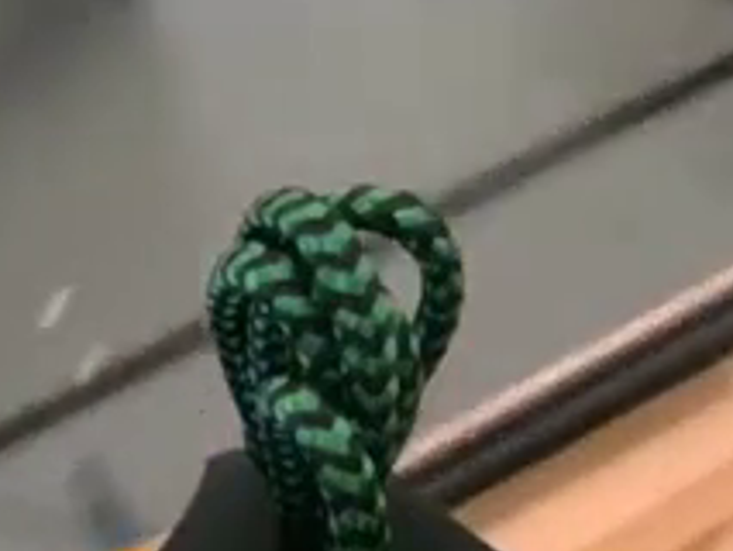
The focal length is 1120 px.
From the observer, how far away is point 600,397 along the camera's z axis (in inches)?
19.44

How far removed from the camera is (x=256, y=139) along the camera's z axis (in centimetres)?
214.8

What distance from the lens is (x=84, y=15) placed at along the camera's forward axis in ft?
8.572

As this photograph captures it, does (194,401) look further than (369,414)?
Yes

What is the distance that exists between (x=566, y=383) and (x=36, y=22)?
240.3 cm

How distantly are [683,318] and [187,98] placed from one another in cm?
189.6

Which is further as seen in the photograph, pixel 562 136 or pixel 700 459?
pixel 562 136

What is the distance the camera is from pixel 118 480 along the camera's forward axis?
158.3 centimetres

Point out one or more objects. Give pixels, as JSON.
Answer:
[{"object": "green braided cable", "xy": [328, 332]}]

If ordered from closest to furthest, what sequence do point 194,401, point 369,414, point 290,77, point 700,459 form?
point 369,414, point 700,459, point 194,401, point 290,77

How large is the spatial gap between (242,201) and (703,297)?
155.0 cm

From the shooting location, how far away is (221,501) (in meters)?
0.093

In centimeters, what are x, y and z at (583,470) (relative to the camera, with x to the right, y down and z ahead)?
(8.9, 8.2, 48.1)

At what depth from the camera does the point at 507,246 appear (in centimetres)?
183.2

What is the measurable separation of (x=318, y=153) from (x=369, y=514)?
202.2cm

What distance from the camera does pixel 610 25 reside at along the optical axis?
2.252 m

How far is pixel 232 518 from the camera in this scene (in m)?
0.089

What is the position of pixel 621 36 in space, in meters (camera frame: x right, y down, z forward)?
(0.472, -0.453, 2.225)
